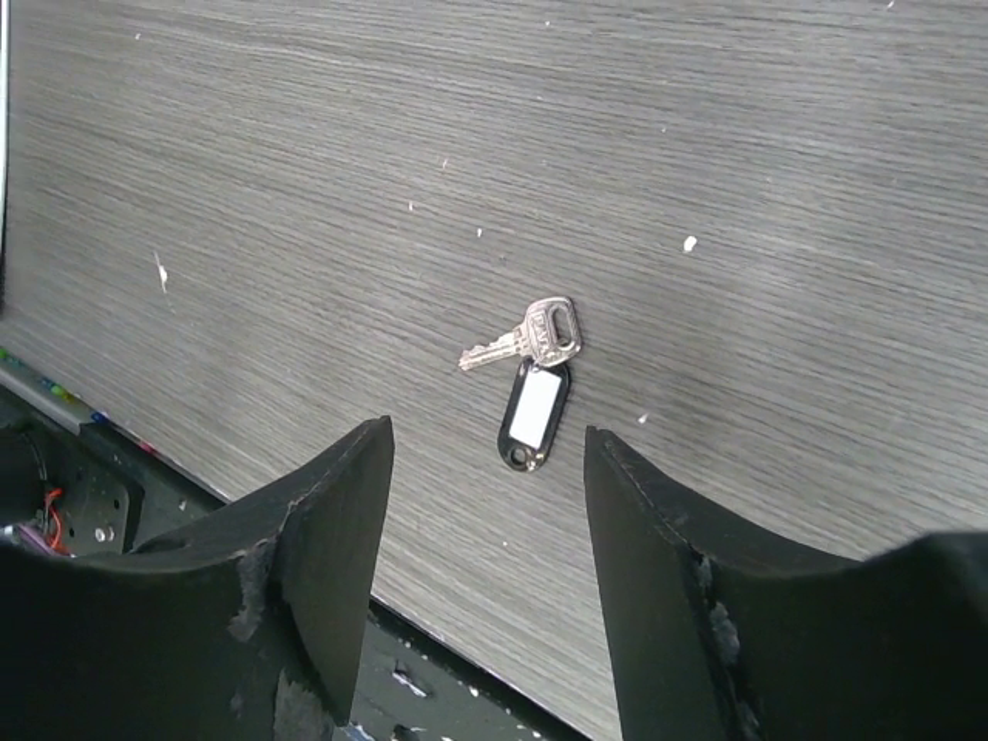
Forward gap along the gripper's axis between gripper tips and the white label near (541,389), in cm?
5.8 centimetres
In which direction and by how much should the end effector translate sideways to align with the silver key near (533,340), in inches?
right 0.6 inches
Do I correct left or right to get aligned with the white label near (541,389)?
right
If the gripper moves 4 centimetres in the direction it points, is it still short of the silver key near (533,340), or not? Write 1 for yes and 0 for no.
1
